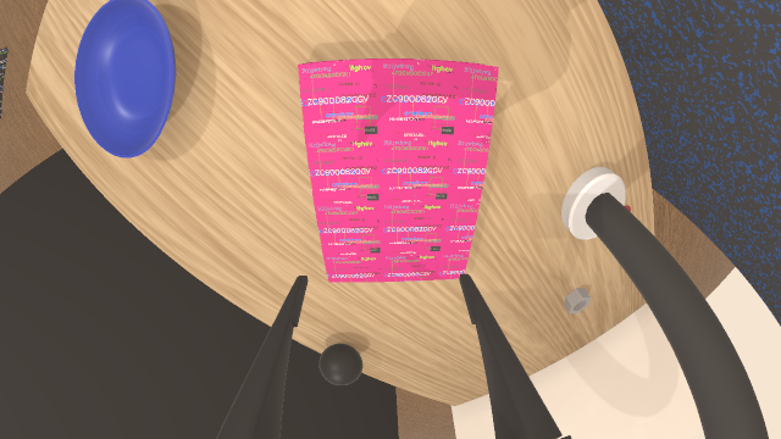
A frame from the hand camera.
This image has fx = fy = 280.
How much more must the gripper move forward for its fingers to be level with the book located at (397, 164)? 0.097 m
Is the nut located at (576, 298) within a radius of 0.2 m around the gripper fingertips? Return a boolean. false
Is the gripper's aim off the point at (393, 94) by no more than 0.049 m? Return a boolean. false
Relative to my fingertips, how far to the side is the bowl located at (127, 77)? left: 0.254 m
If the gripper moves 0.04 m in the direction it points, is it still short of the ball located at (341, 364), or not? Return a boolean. true
